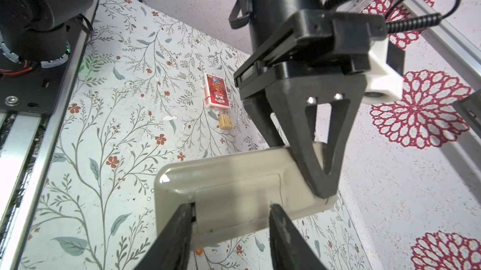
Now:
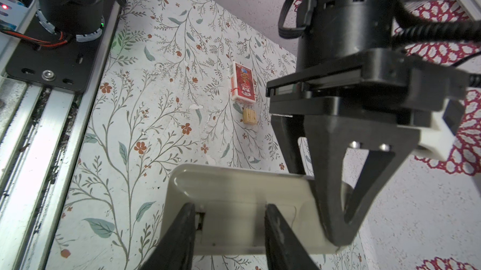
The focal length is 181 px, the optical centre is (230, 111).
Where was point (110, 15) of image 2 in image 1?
[77, 42]
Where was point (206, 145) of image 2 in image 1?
[182, 153]
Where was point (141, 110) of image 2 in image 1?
[112, 126]
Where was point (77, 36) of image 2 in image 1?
[42, 62]
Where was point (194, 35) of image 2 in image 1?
[163, 53]
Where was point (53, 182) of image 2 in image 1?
[18, 205]
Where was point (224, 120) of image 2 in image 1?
[200, 127]
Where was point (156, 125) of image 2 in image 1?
[129, 138]
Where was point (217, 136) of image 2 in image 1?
[194, 143]
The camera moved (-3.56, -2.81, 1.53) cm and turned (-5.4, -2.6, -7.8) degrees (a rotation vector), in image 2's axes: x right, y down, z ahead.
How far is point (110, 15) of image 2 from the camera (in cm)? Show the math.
Same point in image 1: (77, 42)
Lens distortion: small, but non-square pixels can throw off triangulation
Depth ≈ 29.3 cm
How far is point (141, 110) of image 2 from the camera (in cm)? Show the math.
Same point in image 1: (112, 126)
Lens distortion: small
With the camera's turn undone = (112, 126) rotated by (5.4, 2.6, 7.8) degrees = (124, 94)
Disparity in x = 124 - 141 = -17 px
Pixels from centre = 124 - 230 = -106 px
Depth = (focal length × move right - pixels from centre × move ahead) / disparity = (181 × (-3.56) - (-106) × 1.53) / (-17) = (-644.36 - (-162.18)) / (-17) = -482.18 / (-17) = 28.4 cm
